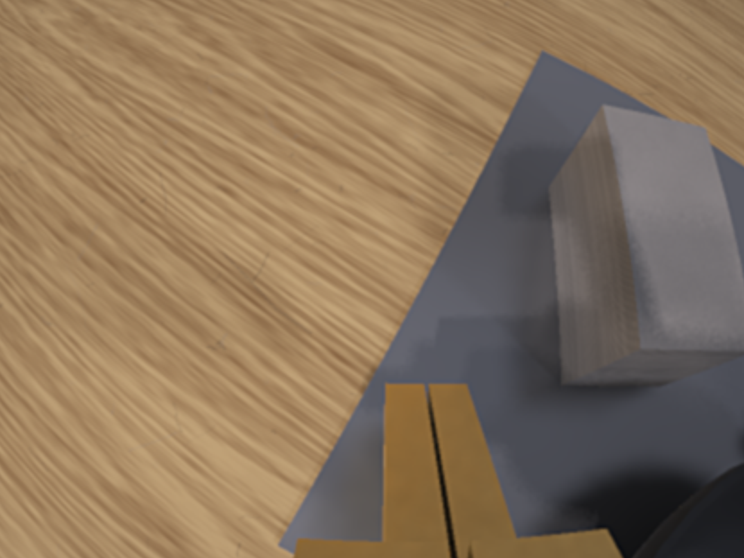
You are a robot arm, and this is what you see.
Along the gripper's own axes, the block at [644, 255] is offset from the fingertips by 6.3 centimetres right, 3.6 centimetres up and 2.3 centimetres forward.
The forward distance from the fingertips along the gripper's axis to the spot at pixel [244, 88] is 11.6 centimetres.
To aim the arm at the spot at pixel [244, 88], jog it 7.1 centimetres left and 9.2 centimetres up.
